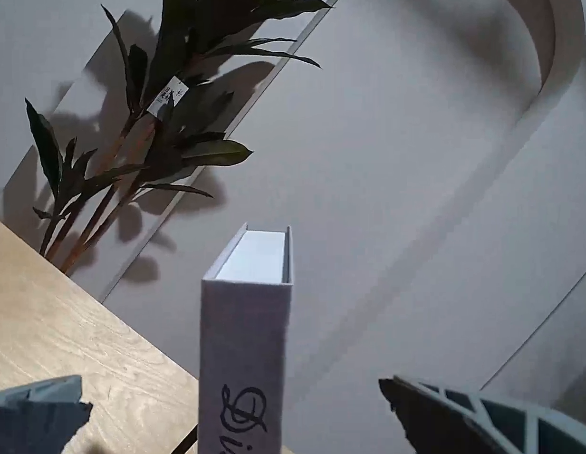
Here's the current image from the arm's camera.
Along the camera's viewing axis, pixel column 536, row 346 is 186 cm out.
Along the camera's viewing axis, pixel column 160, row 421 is 44 cm out.
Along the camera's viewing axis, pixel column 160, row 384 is 50 cm out.
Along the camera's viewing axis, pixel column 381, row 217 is 175 cm out.
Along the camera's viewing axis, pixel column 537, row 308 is 163 cm out.
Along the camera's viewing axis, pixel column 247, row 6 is 121 cm out.
